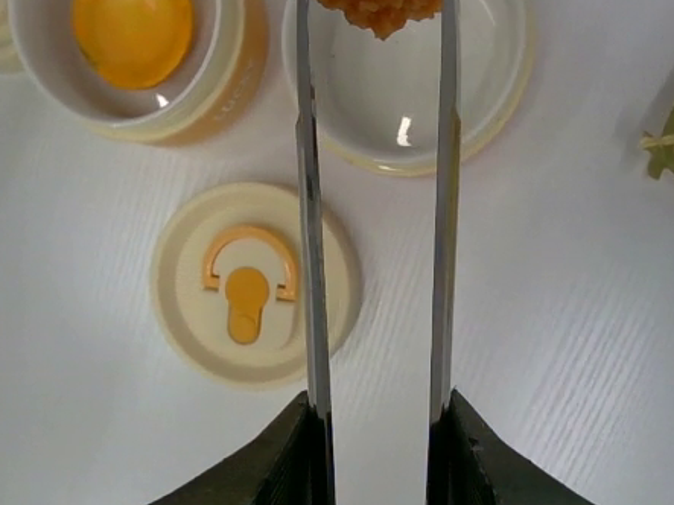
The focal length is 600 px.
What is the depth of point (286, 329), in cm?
32.9
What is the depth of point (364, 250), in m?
0.33
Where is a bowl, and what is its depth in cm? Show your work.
Pixel: (207, 92)
Endpoints: (15, 45), (267, 45)
Span in pixels = 267 - 15 = 252 px
Actual span ≈ 12.0 cm
Distance from the camera = focal length × actual span / span in pixels = 600 × 12.0 / 252 = 28.6 cm
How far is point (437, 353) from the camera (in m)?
0.33
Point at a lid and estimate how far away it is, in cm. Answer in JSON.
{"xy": [228, 280], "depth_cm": 32.8}
